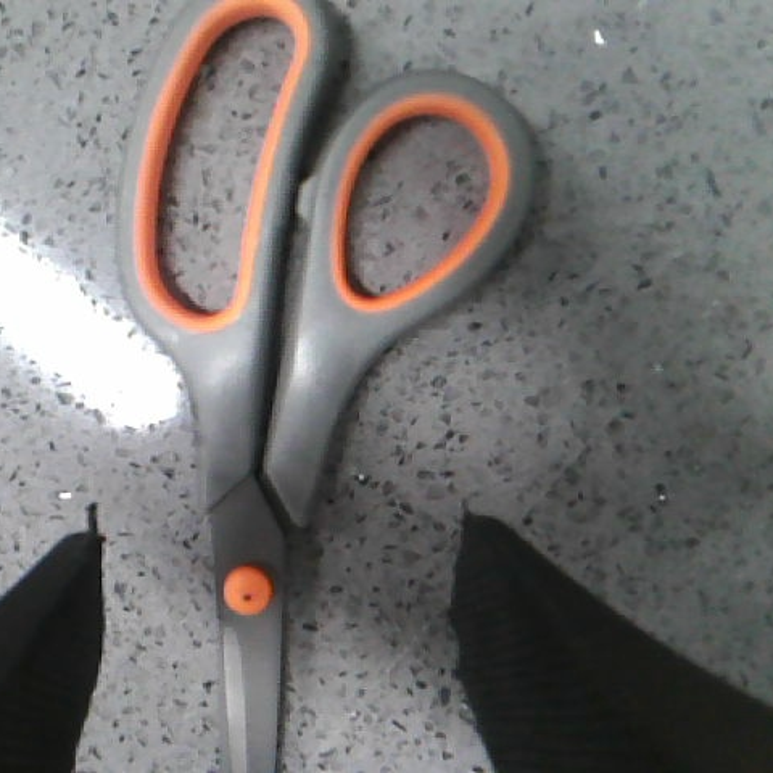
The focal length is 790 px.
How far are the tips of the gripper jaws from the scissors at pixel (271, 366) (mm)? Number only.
52
